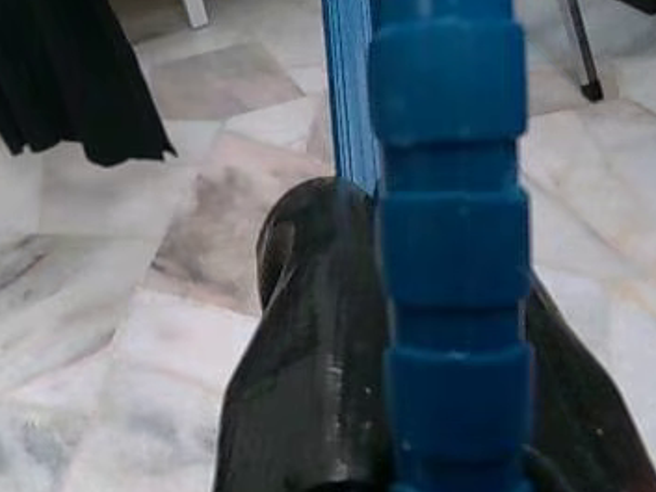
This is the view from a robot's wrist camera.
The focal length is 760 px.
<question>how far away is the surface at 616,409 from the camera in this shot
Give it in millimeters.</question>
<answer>76 millimeters</answer>
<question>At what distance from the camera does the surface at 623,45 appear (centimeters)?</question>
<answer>131.9 centimeters</answer>
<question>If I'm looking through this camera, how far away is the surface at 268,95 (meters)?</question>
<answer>1.362 meters</answer>
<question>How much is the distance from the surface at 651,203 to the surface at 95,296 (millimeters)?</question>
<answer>784 millimeters</answer>
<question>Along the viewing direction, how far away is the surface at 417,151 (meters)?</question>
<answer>0.067 meters</answer>
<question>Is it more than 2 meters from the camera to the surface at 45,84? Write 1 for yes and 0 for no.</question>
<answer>0</answer>
